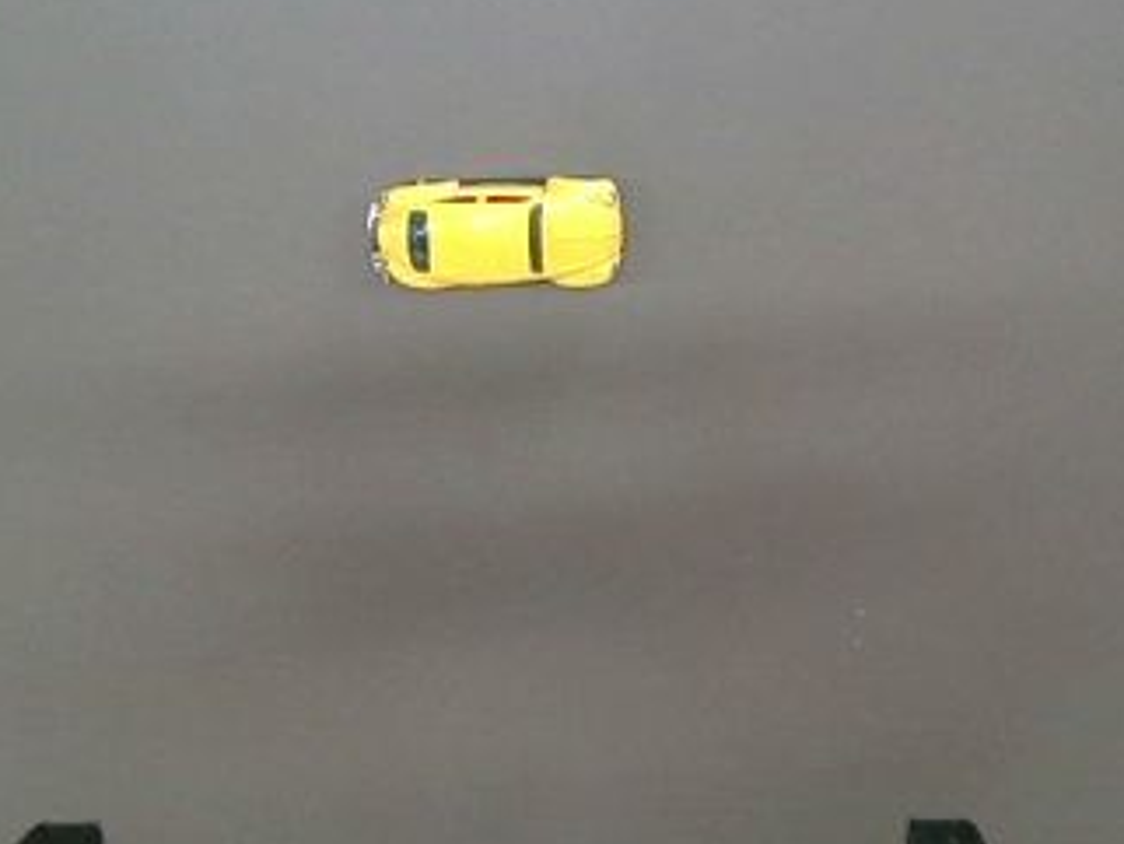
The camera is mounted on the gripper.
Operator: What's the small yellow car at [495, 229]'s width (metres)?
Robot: For the small yellow car at [495, 229], the width is 0.045 m.
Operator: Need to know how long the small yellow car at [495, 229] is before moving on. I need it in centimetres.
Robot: The span of the small yellow car at [495, 229] along its longest direction is 10.9 cm.
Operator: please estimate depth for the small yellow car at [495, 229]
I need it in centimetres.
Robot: Seen from the camera, the small yellow car at [495, 229] lies at a depth of 57.4 cm.
